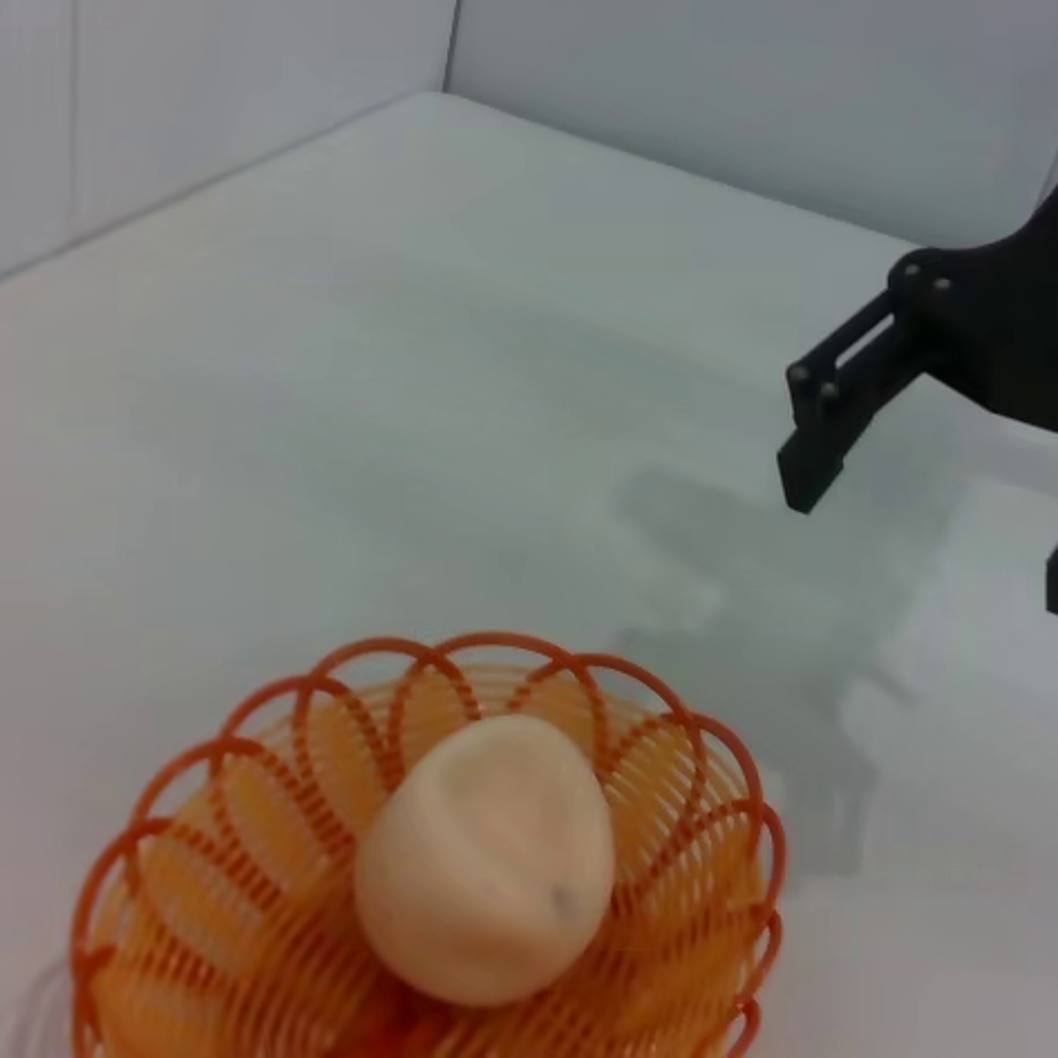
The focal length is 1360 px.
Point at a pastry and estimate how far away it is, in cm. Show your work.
Position in the image: (486, 862)
Endpoints: (395, 790), (592, 938)
Apparent size = √((592 - 395)² + (938 - 790)²) = 246 px
True size ≈ 5.2 cm
Depth = focal length · true size / apparent size = 1360 · 5.2 / 246 = 28.7 cm
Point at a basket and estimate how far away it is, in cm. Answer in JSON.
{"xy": [235, 880], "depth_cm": 31.2}
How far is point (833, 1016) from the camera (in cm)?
35.0
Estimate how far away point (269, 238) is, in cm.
66.1
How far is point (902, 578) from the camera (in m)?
0.530
